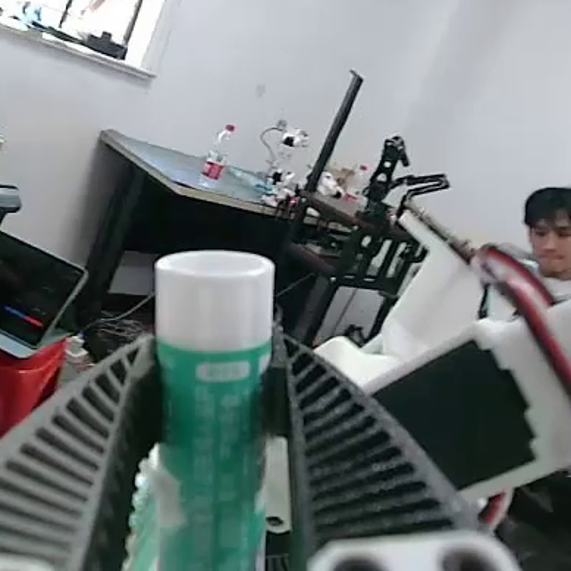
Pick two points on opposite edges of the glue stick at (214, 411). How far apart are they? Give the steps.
Real size ≈ 1.7 cm
Endpoints: (165, 411), (260, 411)
Size in the image = 260 - 165 = 95 px
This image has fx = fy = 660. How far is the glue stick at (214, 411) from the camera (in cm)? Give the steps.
Depth = focal length · real size / size in the image = 660 · 1.7 / 95 = 11.8 cm
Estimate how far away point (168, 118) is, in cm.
268.6
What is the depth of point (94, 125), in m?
2.57
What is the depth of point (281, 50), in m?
2.80
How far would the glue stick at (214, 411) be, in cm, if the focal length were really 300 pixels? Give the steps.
Depth = focal length · real size / size in the image = 300 · 1.7 / 95 = 5.4 cm
